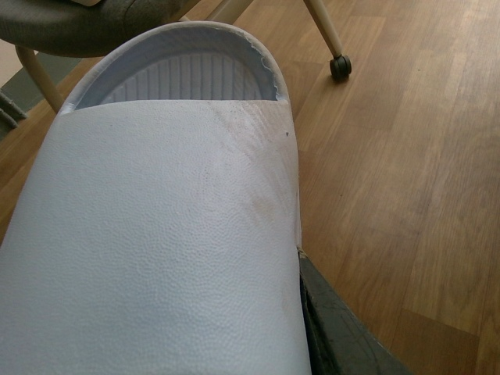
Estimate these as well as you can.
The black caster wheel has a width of 4.8 centimetres.
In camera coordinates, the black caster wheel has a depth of 73.7 centimetres.
